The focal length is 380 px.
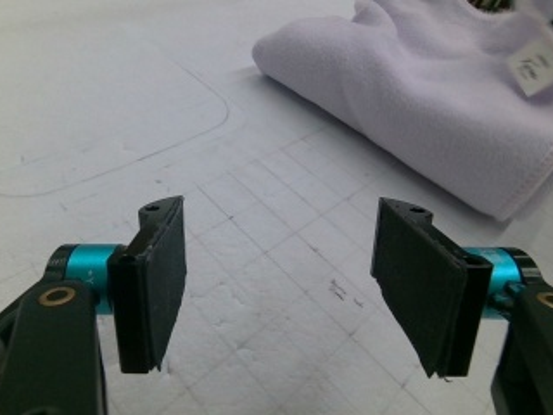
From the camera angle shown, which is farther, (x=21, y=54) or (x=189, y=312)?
(x=21, y=54)

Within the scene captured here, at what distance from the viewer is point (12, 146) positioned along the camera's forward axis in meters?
0.173

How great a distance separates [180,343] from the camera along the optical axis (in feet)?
0.424

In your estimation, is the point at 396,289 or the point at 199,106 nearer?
the point at 396,289

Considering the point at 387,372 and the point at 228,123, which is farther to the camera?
the point at 228,123

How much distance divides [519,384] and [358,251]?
0.111 metres

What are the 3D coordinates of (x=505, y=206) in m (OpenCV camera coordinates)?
(0.114, 0.000, 0.197)

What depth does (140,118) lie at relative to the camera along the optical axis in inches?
8.30

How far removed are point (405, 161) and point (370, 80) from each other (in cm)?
5.2

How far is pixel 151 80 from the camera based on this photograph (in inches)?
9.49

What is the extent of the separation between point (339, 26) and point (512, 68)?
0.103m

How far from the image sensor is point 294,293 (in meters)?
0.155

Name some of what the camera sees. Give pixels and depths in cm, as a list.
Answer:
- white gridded mat [50,104]: 20.2 cm

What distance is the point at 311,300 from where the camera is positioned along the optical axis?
0.507ft

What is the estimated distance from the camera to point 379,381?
0.453 ft

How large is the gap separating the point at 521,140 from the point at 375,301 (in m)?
0.107

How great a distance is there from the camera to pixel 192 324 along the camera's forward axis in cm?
13.5

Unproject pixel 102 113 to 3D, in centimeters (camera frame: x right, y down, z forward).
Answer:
(-9.9, -5.4, 20.6)
